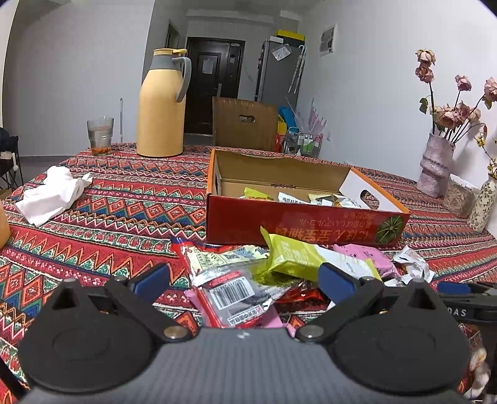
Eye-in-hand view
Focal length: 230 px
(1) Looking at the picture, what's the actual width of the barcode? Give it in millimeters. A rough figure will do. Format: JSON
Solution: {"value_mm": 19}
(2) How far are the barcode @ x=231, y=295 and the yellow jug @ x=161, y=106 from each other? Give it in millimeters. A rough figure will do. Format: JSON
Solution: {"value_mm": 548}
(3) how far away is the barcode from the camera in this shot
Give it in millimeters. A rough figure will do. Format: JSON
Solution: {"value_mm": 168}
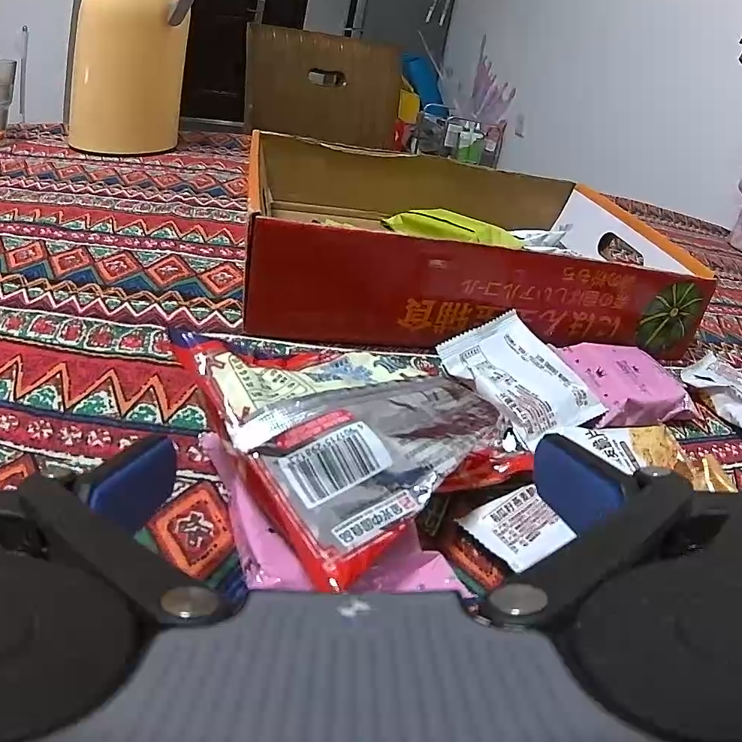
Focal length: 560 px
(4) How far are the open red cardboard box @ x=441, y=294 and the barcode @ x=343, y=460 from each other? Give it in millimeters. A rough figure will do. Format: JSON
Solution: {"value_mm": 162}
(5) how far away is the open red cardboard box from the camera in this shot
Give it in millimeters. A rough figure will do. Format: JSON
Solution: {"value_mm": 311}
